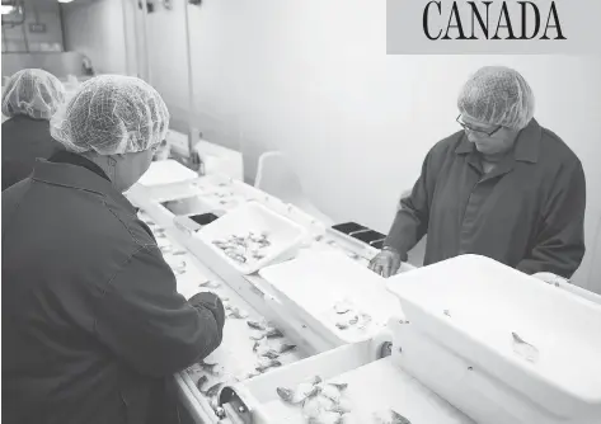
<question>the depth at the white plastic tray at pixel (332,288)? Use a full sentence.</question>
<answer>The white plastic tray at pixel (332,288) is at a depth of 202.3 centimeters.</answer>
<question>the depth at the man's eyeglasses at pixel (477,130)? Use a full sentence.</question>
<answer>The man's eyeglasses at pixel (477,130) is at a depth of 213.7 centimeters.</answer>
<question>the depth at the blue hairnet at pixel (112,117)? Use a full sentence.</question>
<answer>The blue hairnet at pixel (112,117) is at a depth of 172.0 centimeters.</answer>
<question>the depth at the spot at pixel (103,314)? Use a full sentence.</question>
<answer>The spot at pixel (103,314) is at a depth of 156.3 centimeters.</answer>
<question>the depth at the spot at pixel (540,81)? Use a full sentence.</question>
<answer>The spot at pixel (540,81) is at a depth of 249.7 centimeters.</answer>
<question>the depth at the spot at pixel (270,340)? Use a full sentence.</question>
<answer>The spot at pixel (270,340) is at a depth of 190.6 centimeters.</answer>
